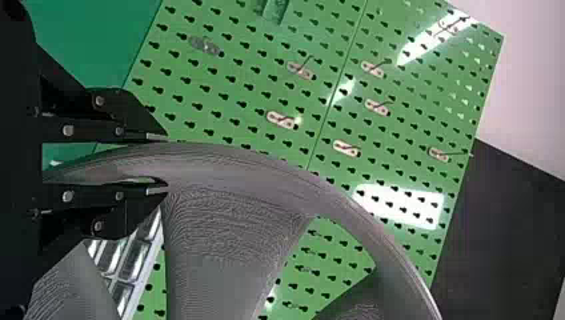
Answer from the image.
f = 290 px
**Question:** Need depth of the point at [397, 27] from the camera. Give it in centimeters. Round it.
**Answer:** 86

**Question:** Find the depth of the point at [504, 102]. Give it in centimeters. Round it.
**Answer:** 103

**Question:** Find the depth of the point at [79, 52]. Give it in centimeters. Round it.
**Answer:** 64

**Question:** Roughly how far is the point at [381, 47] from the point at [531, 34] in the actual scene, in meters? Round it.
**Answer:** 0.68

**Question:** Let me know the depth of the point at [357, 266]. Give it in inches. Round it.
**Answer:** 31

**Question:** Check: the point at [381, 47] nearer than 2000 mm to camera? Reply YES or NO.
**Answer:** YES

